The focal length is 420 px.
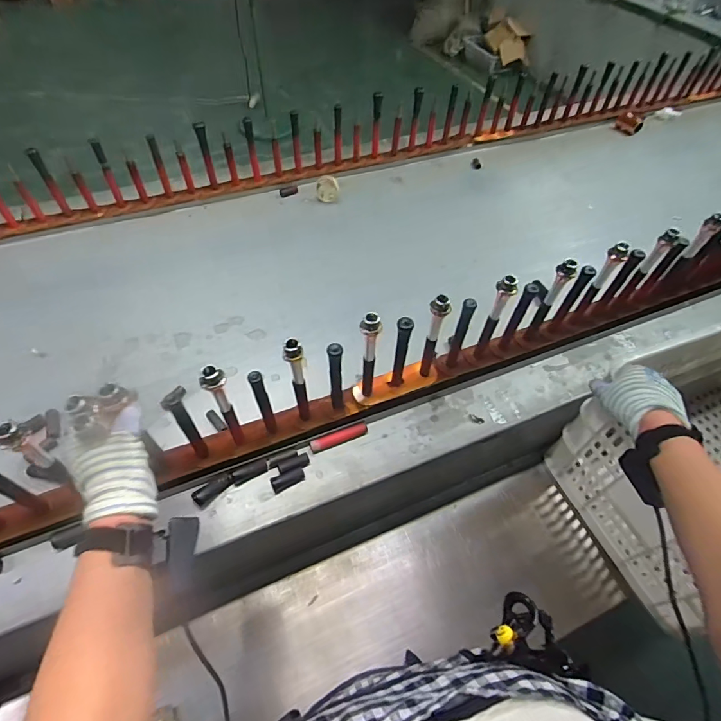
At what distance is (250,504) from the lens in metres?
0.593

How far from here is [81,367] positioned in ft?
2.394

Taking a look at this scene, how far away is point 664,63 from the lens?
1.842 metres

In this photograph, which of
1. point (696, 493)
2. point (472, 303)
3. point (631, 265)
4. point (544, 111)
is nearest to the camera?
point (696, 493)

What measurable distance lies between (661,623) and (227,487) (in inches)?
28.93

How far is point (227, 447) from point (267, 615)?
0.977 feet

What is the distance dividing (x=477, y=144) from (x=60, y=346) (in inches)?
50.69

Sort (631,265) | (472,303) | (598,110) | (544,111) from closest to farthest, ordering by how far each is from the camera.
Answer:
(472,303)
(631,265)
(544,111)
(598,110)

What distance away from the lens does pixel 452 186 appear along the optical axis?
4.161 feet

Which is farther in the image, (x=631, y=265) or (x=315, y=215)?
(x=315, y=215)

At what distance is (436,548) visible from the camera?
0.759 metres

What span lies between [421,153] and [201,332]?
0.900 meters

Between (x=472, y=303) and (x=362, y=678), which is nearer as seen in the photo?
(x=362, y=678)

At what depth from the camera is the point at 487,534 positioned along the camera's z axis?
0.772m

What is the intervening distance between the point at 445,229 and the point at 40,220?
37.31 inches

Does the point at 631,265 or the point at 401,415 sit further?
the point at 631,265

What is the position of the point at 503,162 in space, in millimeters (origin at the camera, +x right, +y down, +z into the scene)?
(467, -646, 1382)

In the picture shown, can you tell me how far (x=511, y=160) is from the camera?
1414mm

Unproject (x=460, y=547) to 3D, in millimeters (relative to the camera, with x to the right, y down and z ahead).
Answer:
(181, 337, 764)

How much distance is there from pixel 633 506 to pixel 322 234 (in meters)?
0.877

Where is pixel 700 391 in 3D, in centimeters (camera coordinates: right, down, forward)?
(76.8, 7.0, 95.6)

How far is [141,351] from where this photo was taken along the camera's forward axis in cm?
75.6

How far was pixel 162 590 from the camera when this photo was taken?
400 mm
